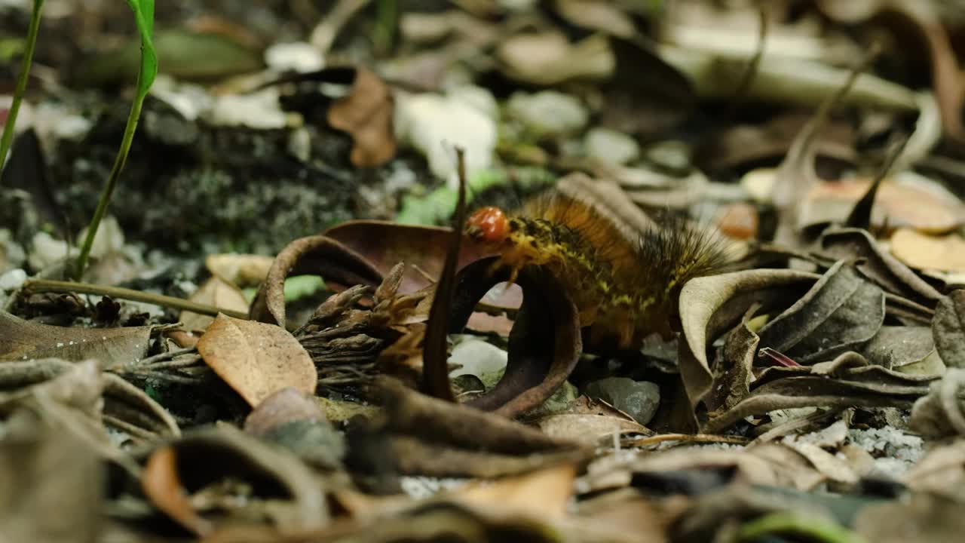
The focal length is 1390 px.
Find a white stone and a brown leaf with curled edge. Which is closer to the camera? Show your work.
White stone: at (448, 129), depth ≈ 28.5 cm
Brown leaf with curled edge: at (824, 388), depth ≈ 19.7 cm
Comparison: 19.7 < 28.5
Closer to the camera: brown leaf with curled edge
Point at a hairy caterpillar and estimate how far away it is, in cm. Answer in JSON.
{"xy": [603, 261], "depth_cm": 21.2}
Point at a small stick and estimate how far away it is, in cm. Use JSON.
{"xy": [127, 295], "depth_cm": 21.1}
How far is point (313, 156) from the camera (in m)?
0.274
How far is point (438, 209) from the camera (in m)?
0.260
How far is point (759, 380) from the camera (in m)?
0.201
